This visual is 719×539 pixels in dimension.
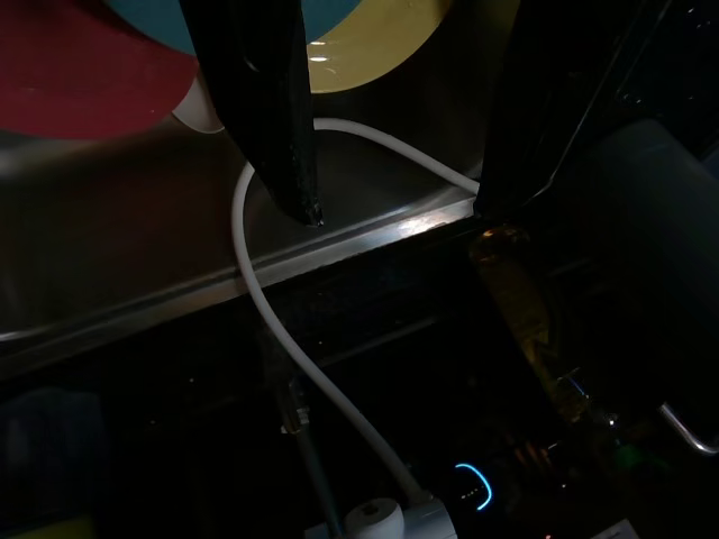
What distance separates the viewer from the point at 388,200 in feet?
1.42

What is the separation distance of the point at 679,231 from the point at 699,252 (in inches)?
0.82

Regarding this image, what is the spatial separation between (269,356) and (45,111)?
28.8 centimetres

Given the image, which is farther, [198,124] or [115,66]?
[198,124]

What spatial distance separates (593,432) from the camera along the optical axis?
1.386ft

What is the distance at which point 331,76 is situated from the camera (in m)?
0.38

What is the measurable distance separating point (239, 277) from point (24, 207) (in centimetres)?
20.8

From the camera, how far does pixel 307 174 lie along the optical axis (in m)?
0.09

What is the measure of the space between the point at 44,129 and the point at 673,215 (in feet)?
1.76

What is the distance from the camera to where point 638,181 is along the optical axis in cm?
36.6

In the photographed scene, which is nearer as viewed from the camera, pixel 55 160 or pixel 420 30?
pixel 420 30

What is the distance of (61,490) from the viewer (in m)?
0.38

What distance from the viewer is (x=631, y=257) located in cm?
36.9

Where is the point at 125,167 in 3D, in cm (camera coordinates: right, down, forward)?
(-23.1, -11.2, 43.6)

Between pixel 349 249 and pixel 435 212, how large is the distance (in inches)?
3.61

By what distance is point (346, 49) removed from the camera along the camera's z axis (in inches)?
14.68

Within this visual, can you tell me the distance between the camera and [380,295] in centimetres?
50.0

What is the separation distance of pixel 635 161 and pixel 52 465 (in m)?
0.56

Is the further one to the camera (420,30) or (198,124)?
(198,124)

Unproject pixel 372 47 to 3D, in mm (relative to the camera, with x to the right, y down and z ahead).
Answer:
(11, -197, 372)

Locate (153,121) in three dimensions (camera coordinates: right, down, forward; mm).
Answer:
(-194, -150, 415)
